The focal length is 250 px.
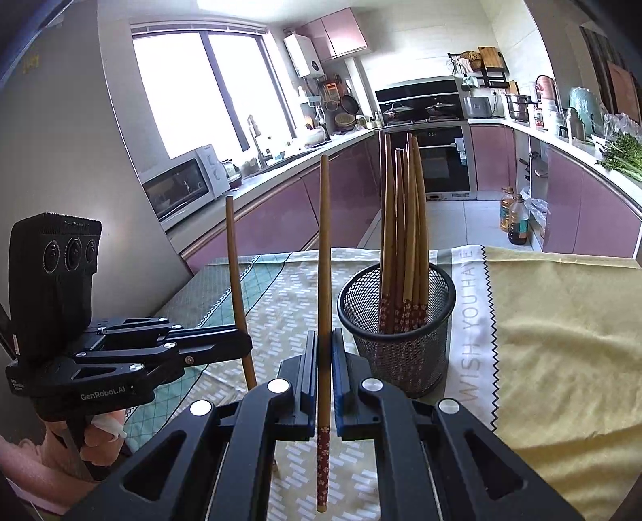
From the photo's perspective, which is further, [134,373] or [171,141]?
[171,141]

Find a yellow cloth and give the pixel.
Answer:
(563,329)

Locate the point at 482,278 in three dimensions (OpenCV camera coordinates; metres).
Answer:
(0.207, 0.020, 0.271)

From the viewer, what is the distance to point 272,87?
1953 millimetres

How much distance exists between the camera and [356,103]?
2420mm

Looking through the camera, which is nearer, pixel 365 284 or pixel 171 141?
pixel 365 284

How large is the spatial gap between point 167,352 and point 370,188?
2.11 metres

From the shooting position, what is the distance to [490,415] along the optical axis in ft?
0.46

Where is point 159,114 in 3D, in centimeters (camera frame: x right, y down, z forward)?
(-97.6, -91.3, 108.0)

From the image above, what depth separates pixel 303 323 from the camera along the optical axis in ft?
1.05

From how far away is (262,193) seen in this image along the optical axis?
0.96m

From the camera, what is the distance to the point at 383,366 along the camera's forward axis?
16.8 cm

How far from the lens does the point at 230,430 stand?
0.06m

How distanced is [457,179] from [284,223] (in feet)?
5.95

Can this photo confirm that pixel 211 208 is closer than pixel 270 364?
No

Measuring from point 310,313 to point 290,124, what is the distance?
2366 millimetres

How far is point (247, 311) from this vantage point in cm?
37.9

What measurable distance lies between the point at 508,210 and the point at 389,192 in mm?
1758
